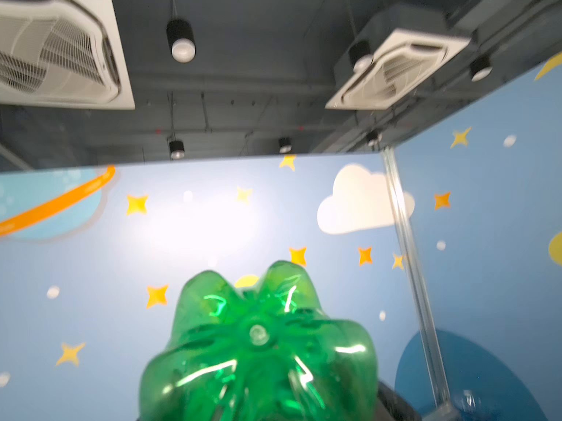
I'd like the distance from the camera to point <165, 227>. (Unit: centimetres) approx. 56.5 cm
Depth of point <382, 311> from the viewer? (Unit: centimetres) approx. 82.2 cm
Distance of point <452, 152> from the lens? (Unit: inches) approx. 30.4 in
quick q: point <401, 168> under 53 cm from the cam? no
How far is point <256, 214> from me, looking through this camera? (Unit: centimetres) approx. 68.1 cm
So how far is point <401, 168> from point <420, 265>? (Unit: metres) approx. 0.318 m
